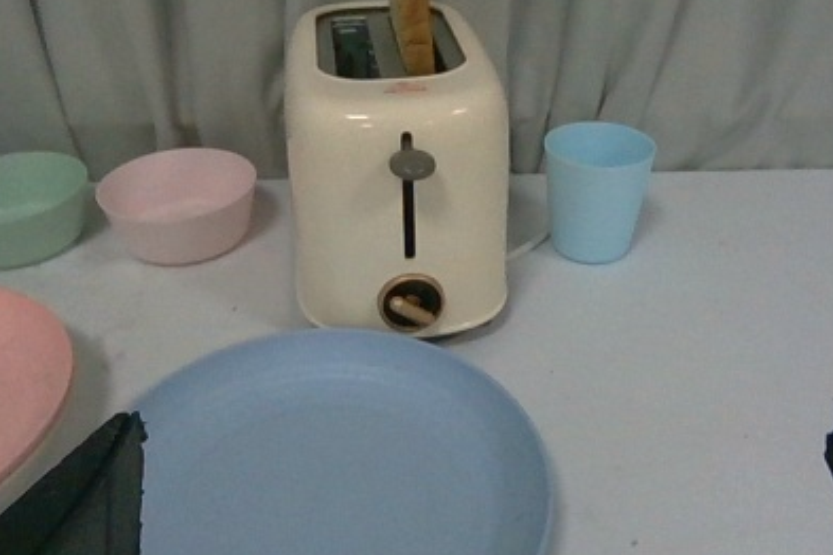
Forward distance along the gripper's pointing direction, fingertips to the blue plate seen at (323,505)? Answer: about 0.215 m
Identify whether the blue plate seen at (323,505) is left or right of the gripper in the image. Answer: left
